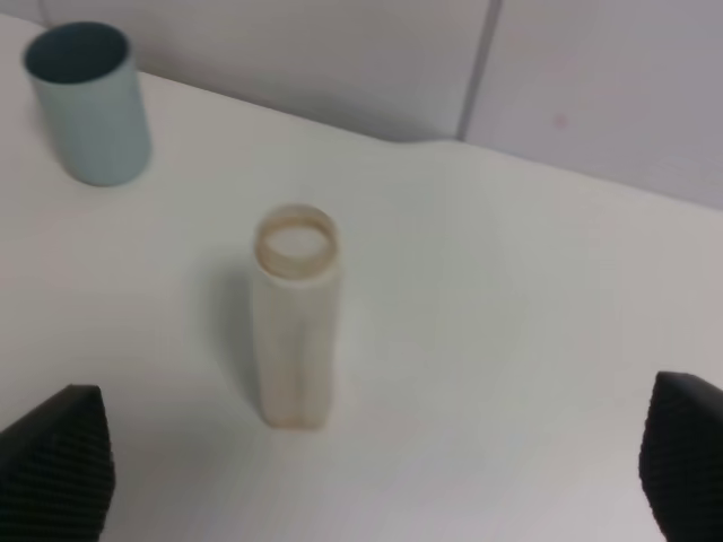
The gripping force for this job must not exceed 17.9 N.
Query: Can you tell how far the point at (566, 117) is from the camera?
Result: 52.1 cm
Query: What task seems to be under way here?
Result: The open gripper may be getting ready to pick up an object from the white surface, though this isn't certain.
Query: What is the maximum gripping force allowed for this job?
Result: The maximum gripping force allowed is 17.9 N.
Query: How far back from the lens is the point at (331, 77)?
Result: 56.4 cm
Query: How far into the scene is the point near (295, 328), counting from the camera?
Result: 30.7 cm
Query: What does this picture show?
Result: A blurry view of a white surface with a tall pale cylinder standing near the middle, a blue-grey cup-like object at the upper left, and dark gripper fingers at both sides.
